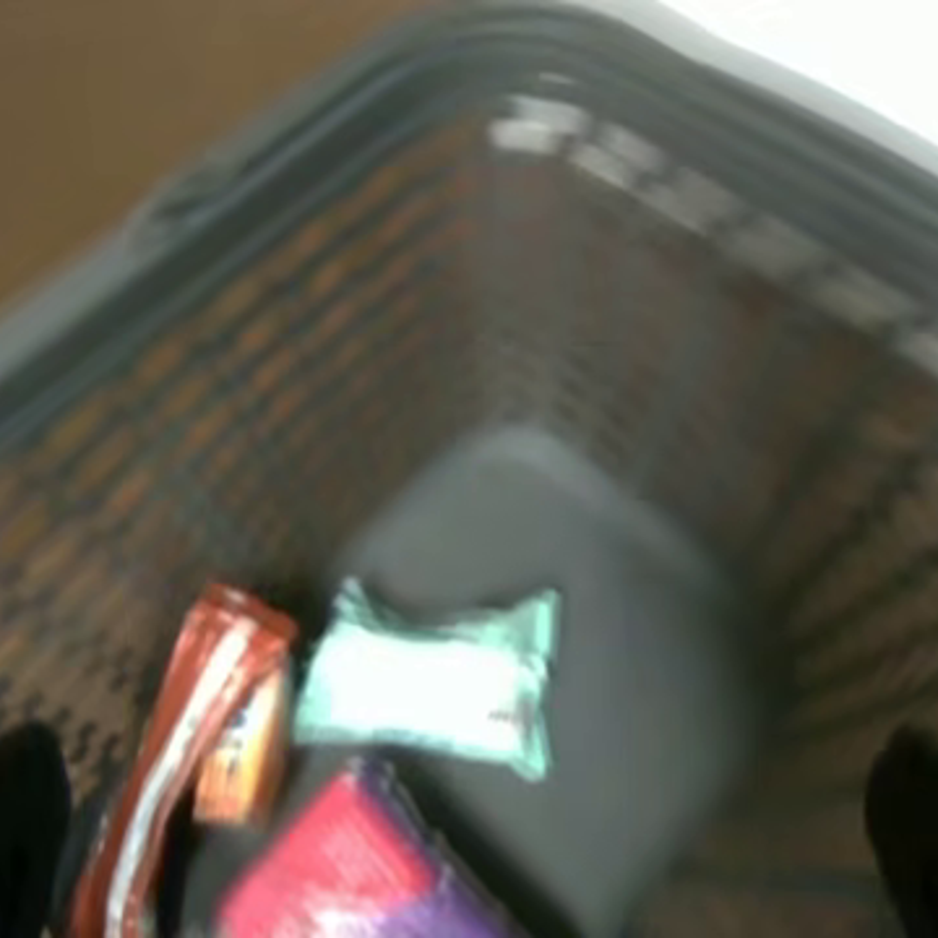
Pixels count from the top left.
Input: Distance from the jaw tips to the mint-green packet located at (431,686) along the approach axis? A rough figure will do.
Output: It's 10 inches.
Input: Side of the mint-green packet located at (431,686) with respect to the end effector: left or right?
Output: Looks like left.
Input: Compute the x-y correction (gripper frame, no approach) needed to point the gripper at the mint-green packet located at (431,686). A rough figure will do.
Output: Go 1 inch left and 8 inches down.
